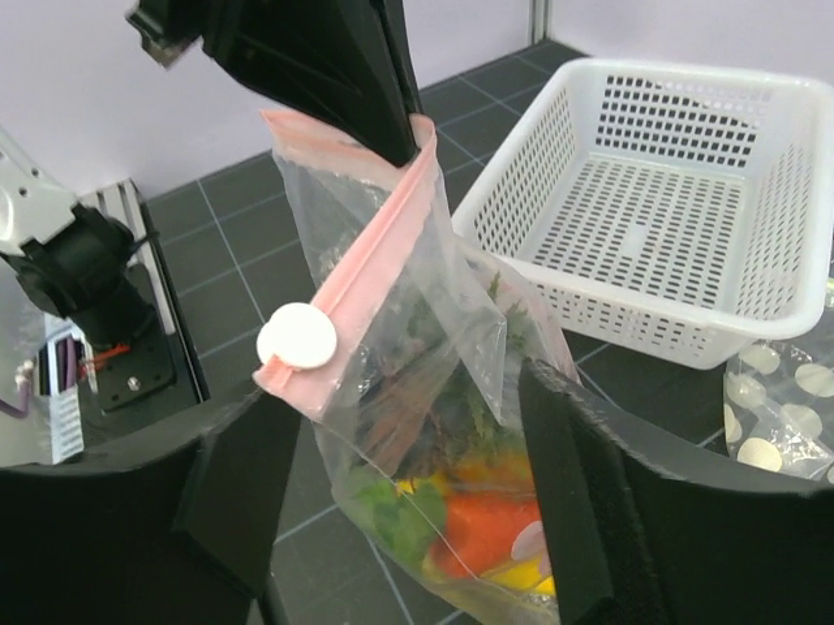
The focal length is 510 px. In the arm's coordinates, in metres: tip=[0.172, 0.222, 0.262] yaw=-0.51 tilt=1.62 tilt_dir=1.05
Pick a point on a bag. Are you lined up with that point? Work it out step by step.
Bag: pixel (779, 380)
Going straight down, the gripper lands at: (466, 595)
Error right in the image ≈ 0.254 m
Error up in the image ≈ 0.140 m
Image right, in the arm's axes = (cos(yaw), sin(yaw)) = (cos(-0.51), sin(-0.51)) = (0.873, -0.488)
Image up, in the arm's axes = (-sin(yaw), cos(yaw)) = (0.488, 0.873)
Move = error right × image right + error up × image up = 0.254 × (0.873, -0.488) + 0.140 × (0.488, 0.873) = (0.290, -0.002) m
New position = tip + move = (0.172, 0.222) + (0.290, -0.002) = (0.462, 0.220) m
Distance to move = √(0.290² + (-0.002)²) = 0.290 m
Lined up (within 0.02 m)? 0.290 ≥ 0.02, so no
